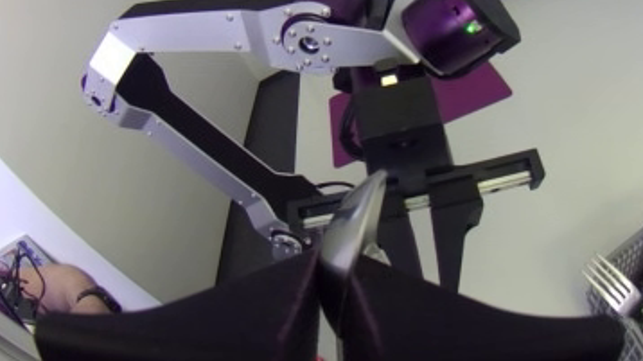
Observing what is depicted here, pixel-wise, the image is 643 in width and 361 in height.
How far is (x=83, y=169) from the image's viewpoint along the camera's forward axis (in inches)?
50.32

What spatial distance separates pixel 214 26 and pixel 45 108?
1230 mm

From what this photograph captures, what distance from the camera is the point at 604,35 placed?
0.62m

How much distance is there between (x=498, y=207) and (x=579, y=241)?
5.01 inches

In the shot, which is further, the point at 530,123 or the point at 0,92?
the point at 0,92

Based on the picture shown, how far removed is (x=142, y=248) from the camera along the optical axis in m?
1.45

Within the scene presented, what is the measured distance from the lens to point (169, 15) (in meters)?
0.31

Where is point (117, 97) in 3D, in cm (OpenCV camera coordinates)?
(-20.3, -7.8, 36.3)

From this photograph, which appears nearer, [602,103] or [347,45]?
[347,45]

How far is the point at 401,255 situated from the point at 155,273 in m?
1.46

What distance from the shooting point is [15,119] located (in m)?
1.04

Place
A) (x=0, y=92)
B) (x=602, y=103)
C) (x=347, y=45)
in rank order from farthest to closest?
(x=0, y=92) > (x=602, y=103) > (x=347, y=45)

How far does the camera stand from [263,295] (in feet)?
0.21

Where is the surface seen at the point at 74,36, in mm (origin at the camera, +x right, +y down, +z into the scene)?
(-1019, -566, 1376)

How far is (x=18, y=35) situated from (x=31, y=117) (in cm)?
32.3

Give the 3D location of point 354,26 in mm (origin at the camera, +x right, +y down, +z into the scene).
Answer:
(23, -108, 272)

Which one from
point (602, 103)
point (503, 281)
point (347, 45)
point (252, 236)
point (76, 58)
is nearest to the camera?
point (347, 45)

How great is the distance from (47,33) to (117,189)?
0.68 meters

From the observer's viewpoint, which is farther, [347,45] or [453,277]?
[347,45]

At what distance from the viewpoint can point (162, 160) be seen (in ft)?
5.67

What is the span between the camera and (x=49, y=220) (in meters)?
1.12

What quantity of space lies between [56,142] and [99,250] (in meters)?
0.40

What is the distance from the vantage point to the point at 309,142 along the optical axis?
0.85 meters
